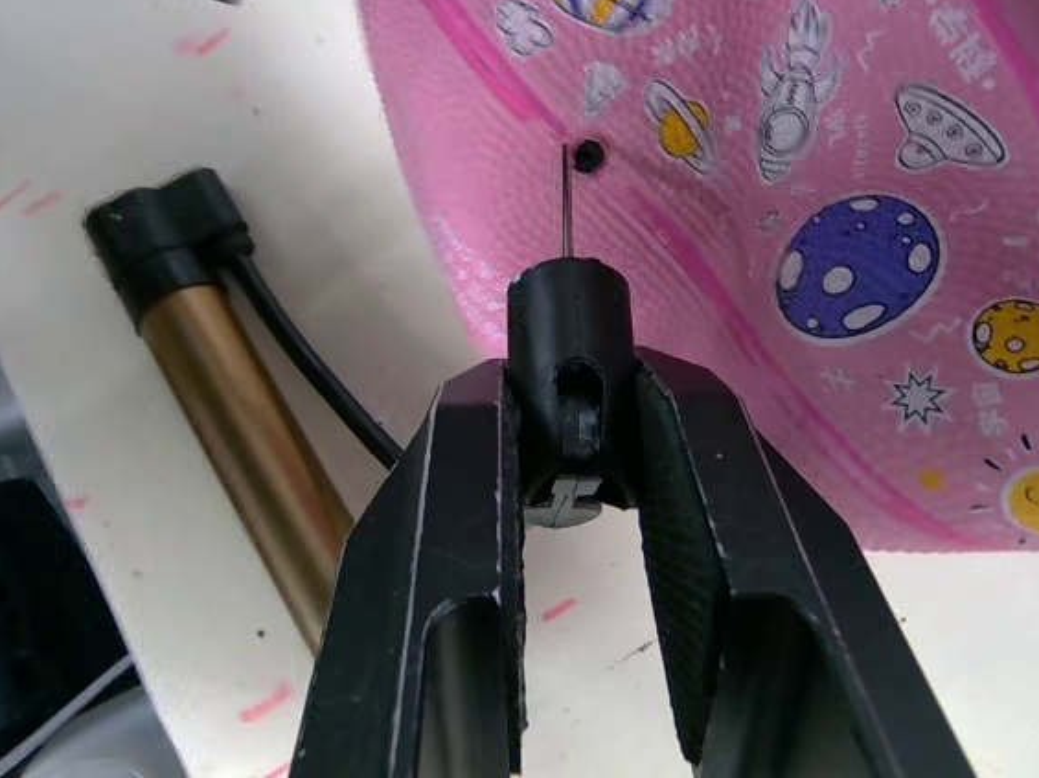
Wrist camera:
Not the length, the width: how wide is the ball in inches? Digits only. 1.0
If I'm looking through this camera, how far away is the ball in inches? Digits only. 4.4
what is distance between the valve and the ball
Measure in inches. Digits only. 1.8
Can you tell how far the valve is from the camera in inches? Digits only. 5.1
